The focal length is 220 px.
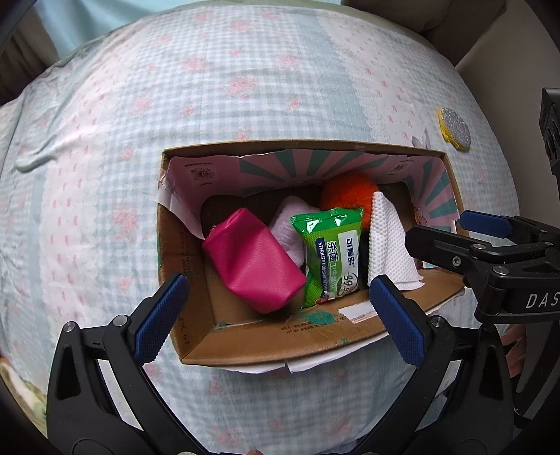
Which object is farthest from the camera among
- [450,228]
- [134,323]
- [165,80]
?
[165,80]

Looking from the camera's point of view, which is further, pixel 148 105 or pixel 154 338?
pixel 148 105

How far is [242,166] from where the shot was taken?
0.634 feet

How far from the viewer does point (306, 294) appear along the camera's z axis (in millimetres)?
225

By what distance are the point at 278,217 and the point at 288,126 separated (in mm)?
148

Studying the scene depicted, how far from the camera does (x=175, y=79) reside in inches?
11.38

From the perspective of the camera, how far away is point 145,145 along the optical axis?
0.852 ft

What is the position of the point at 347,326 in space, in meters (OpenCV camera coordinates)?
(0.059, 0.099, 0.167)

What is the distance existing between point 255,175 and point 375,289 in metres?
0.16

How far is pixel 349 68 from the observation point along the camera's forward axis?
0.34m

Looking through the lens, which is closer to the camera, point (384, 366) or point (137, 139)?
point (384, 366)

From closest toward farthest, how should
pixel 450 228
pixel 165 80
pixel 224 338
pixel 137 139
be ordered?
pixel 224 338 → pixel 450 228 → pixel 137 139 → pixel 165 80

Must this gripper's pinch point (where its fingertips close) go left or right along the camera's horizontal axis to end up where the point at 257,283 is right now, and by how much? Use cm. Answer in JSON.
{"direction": "left", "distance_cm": 2.0}

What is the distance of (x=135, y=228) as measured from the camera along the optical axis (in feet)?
0.78

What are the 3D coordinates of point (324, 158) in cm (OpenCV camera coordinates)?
(4.2, -5.5, 20.2)

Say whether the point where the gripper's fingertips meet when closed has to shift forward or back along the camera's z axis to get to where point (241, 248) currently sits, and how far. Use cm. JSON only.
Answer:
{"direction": "forward", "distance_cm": 6.0}

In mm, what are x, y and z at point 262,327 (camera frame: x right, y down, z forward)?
(-18, 111, 192)

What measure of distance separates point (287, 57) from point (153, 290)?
0.43 meters

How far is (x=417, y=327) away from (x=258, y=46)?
46.7 cm

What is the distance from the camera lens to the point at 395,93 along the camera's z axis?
13.55 inches

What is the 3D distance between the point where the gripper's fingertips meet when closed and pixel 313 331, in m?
0.08

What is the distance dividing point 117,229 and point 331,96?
1.264 feet

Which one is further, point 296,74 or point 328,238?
point 296,74

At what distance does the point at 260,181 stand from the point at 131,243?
188mm

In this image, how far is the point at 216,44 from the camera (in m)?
0.32

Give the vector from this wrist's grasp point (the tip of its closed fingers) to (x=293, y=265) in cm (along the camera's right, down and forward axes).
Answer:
(1.2, 1.4, 7.0)

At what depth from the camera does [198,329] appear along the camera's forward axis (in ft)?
0.55
